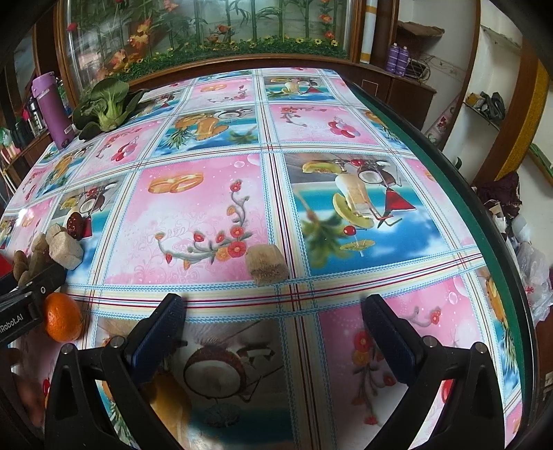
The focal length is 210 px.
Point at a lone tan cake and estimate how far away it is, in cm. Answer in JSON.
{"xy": [266, 264], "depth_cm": 10.3}
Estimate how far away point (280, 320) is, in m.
0.108
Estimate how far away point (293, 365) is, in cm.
9.3
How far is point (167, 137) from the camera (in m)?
0.227
